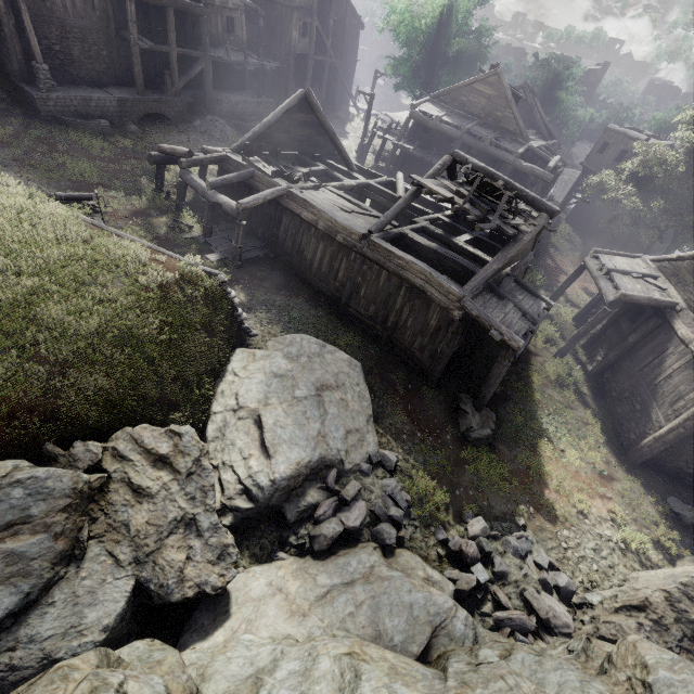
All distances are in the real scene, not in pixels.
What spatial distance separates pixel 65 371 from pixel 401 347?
1075cm

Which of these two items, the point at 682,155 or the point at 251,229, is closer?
the point at 251,229

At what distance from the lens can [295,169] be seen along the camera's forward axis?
17562 mm

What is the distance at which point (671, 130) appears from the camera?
54.1 m

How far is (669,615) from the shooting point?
7.78 metres

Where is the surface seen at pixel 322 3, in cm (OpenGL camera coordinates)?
(-220, 3100, -3134)

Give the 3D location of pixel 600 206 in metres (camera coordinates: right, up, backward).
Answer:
(22.51, 12.48, -30.84)

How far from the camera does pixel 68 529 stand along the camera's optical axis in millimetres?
5816

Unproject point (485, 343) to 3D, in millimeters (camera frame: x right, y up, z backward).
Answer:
(6724, 185, -16875)

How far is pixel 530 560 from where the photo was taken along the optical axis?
9508 millimetres

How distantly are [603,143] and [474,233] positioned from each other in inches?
867

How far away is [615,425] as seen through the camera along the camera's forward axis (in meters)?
15.2

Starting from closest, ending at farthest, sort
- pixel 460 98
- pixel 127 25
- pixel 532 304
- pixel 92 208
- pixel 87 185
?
pixel 532 304, pixel 92 208, pixel 87 185, pixel 127 25, pixel 460 98

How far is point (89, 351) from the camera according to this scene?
754cm

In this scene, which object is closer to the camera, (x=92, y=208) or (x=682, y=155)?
(x=92, y=208)

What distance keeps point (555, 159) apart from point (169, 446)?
29.2m

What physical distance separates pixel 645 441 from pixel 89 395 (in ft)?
59.5

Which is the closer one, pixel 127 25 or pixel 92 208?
pixel 92 208

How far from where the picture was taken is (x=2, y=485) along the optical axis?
5469 millimetres

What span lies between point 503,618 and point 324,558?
4452 mm

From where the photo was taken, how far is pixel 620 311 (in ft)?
56.5

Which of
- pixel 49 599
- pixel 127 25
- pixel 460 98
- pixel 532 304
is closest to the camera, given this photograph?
pixel 49 599

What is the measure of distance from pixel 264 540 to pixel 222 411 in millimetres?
3539
